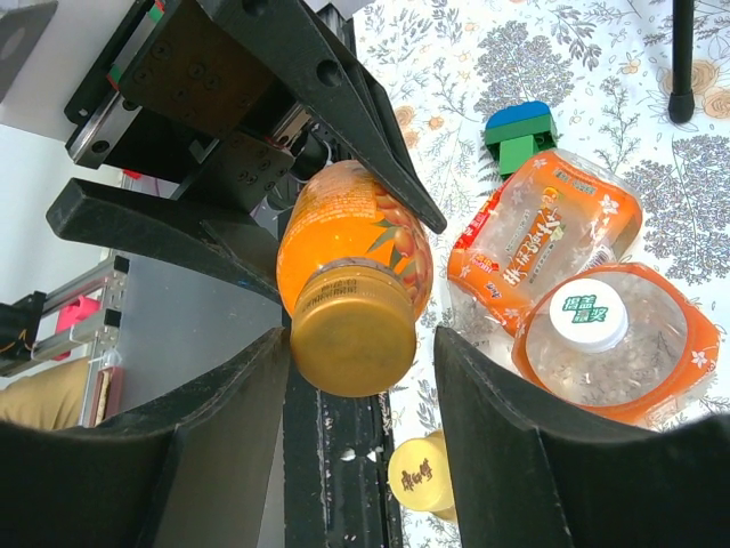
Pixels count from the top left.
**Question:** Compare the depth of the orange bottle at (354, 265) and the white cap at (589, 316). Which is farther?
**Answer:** the white cap

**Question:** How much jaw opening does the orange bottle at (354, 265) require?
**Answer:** 5.8 centimetres

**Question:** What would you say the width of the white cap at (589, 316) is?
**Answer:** 2.8 centimetres

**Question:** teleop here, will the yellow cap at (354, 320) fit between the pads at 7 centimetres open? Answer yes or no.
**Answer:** yes

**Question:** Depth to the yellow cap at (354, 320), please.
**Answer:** 13.1 centimetres

